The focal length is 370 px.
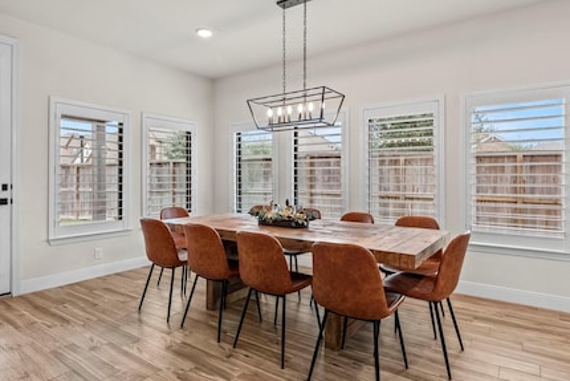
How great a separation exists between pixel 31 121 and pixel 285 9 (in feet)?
9.44

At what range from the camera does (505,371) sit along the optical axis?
2.34 m

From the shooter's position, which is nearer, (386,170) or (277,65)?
(386,170)

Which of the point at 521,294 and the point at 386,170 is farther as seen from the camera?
the point at 386,170

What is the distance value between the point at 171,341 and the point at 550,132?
3.70 m

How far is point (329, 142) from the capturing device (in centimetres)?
464

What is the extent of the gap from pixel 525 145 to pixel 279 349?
9.48 ft

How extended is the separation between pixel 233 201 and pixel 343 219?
2357 mm

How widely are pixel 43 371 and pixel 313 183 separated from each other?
3.37 meters

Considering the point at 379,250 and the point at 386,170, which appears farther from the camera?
the point at 386,170

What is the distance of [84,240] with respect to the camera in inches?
171

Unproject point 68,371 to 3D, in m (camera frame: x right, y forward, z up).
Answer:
(-1.36, 2.33, -1.12)

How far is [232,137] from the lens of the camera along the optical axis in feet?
18.7

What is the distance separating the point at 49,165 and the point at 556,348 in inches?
192

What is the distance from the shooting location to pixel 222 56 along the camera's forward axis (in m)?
4.82

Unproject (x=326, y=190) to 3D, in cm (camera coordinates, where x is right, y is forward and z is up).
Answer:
(53, 471, 1)

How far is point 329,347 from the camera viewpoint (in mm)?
2638

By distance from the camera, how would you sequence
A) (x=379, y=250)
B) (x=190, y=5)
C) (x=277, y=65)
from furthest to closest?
(x=277, y=65), (x=190, y=5), (x=379, y=250)

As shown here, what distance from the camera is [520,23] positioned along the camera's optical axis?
3.48 metres

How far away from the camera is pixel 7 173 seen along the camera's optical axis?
3.65m

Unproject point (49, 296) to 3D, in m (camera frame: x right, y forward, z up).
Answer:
(-2.37, 3.74, -1.07)

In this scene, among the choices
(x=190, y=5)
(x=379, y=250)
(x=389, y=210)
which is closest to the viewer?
(x=379, y=250)

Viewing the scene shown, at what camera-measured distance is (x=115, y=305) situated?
349cm
